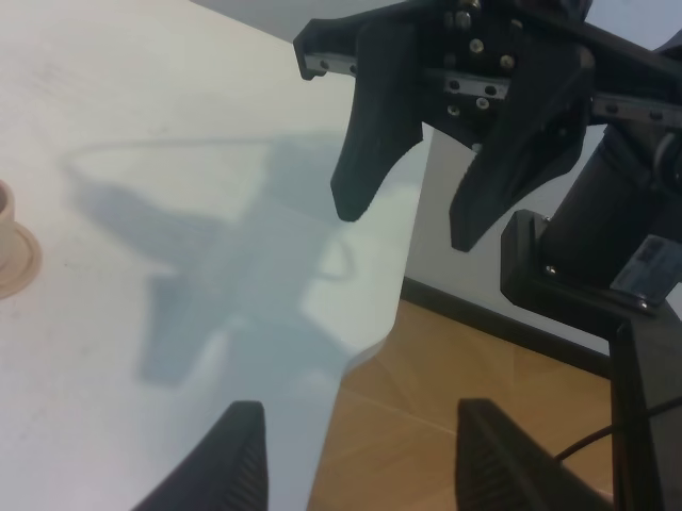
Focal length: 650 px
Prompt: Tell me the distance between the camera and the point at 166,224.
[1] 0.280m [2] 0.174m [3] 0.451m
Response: 3

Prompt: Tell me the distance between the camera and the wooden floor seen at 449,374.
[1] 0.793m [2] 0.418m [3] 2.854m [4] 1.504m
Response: 4

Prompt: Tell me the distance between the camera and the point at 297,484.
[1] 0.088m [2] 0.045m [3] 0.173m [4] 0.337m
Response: 4

